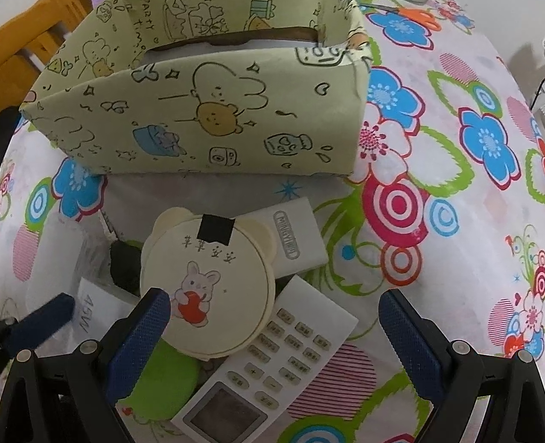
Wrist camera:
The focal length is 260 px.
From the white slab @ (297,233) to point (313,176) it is 5 cm.
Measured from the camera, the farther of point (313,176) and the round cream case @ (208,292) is point (313,176).
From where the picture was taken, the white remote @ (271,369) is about 12 cm away.
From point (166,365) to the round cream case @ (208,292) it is 7 cm.
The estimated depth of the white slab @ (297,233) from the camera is 14 cm.
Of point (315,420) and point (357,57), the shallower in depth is point (357,57).
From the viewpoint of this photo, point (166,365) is 14 cm away.
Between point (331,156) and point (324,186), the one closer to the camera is point (331,156).
